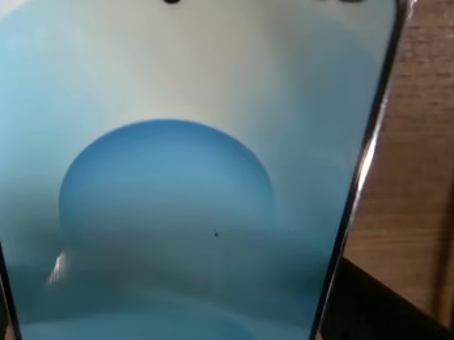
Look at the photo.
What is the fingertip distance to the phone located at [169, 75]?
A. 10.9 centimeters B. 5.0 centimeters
B. 5.0 centimeters

